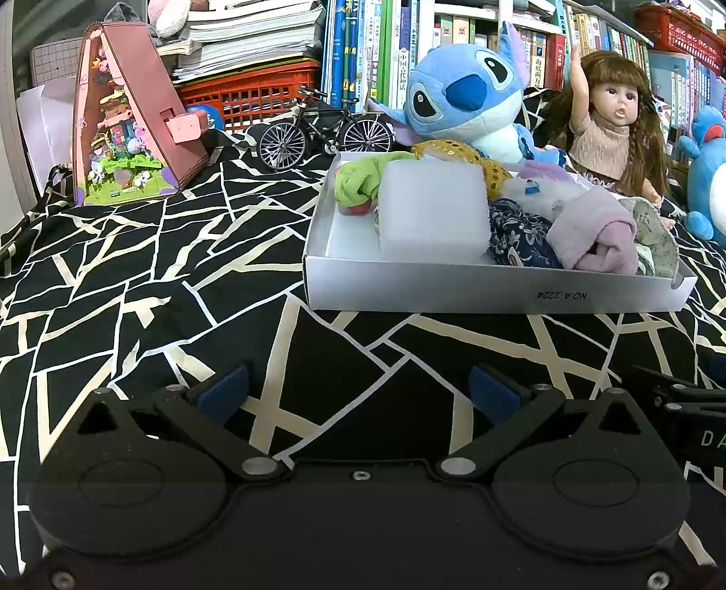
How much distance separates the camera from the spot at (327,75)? Looks like 0.401 m.
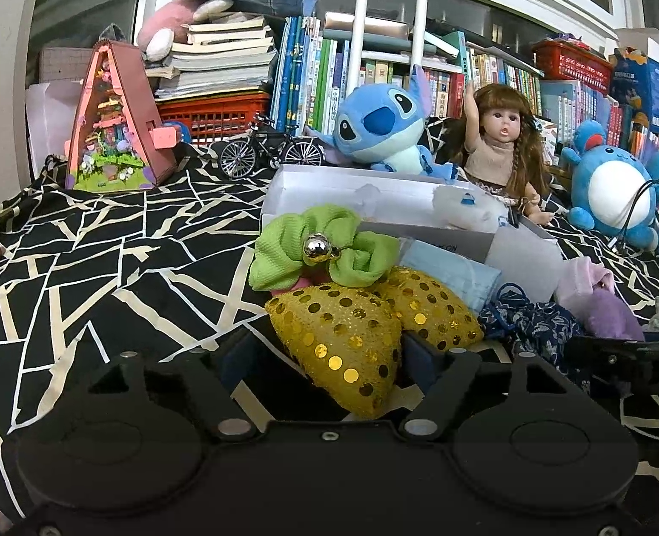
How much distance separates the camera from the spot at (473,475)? Looks like 0.043 m.
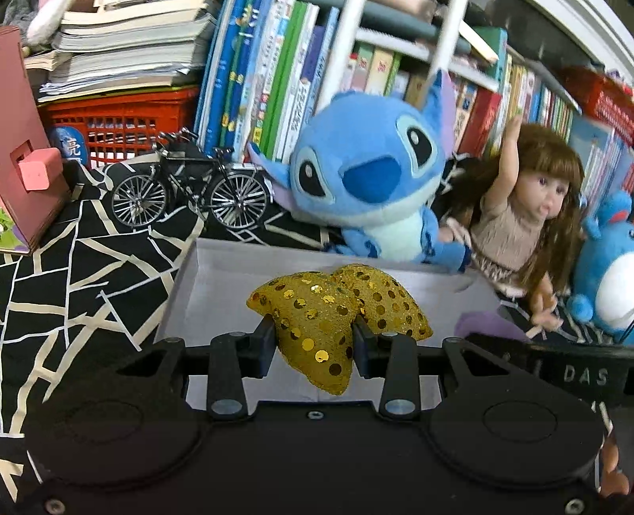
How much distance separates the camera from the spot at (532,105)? Looks like 0.335 m.
